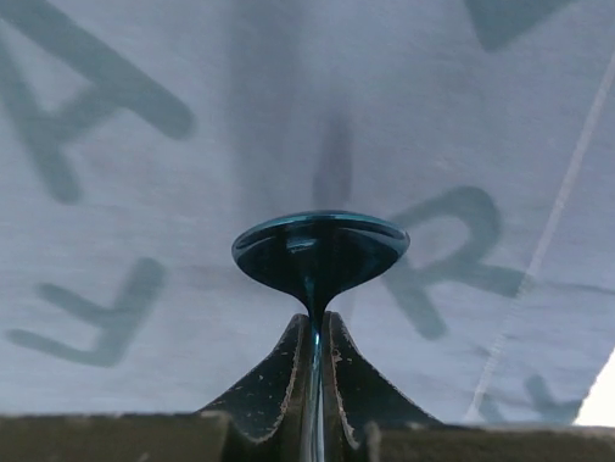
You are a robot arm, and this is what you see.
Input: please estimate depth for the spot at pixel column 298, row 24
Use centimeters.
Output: Estimated at 11.5 centimeters.
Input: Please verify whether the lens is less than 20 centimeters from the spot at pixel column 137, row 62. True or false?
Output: True.
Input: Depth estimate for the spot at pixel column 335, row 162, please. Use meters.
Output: It's about 0.136 meters away.
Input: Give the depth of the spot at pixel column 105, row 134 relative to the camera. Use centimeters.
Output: Somewhere near 12.8 centimeters.
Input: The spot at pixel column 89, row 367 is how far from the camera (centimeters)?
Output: The spot at pixel column 89, row 367 sits about 18.1 centimeters away.
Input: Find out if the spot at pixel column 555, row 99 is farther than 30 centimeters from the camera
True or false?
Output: False.
